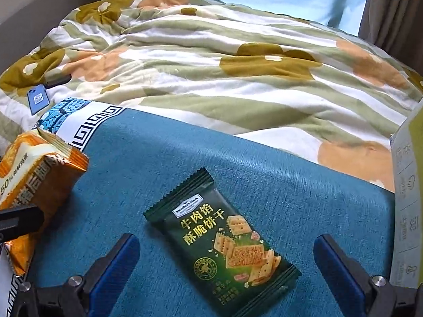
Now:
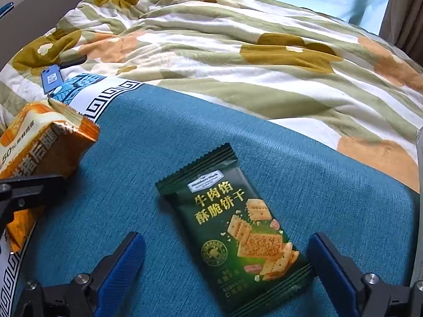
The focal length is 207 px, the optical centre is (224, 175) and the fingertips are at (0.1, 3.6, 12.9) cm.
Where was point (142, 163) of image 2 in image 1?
[130, 187]
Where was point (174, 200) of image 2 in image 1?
[162, 227]
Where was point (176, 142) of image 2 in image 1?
[159, 166]
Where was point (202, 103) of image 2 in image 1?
[182, 126]
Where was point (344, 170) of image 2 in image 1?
[317, 182]
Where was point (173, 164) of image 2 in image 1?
[157, 187]
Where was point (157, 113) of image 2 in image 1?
[140, 139]
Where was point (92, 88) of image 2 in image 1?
[78, 114]
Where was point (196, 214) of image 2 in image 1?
[184, 237]
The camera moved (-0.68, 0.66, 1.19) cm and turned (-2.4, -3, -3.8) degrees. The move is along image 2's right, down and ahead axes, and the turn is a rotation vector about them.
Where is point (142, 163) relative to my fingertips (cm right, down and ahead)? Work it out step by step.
Same point in image 1: (130, 187)
Lens distortion: too large to triangulate
Estimated depth ≈ 12.2 cm
Right of the camera ≈ -5.1 cm
Down from the camera ≈ -0.8 cm
From the fingertips = (right, down, depth) − fingertips = (-5.1, -0.8, 12.2) − (0.1, 3.6, 12.9) = (-5.2, -4.4, -0.7) cm
Between the fingers? no
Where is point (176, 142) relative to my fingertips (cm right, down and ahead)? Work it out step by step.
Same point in image 1: (159, 166)
Lens distortion: small
With the camera's turn undone = (159, 166) rotated by (2.4, 3, 3.8) degrees = (172, 154)
Parallax in y = 154 − 142 = 12 px
Pixels from centre = 154 − 175 = -21 px
Depth = (focal length × move down − pixels from centre × move ahead) / parallax = (207 × 0.66 − (-21) × 1.19) / 12 = (136.62 − (-24.99)) / 12 = 161.61 / 12 = 13.5 cm
Right of the camera ≈ -3.2 cm
Down from the camera ≈ -2.3 cm
From the fingertips = (right, down, depth) − fingertips = (-3.2, -2.3, 13.5) − (0.1, 3.6, 12.9) = (-3.3, -5.9, 0.6) cm
Between the fingers? no
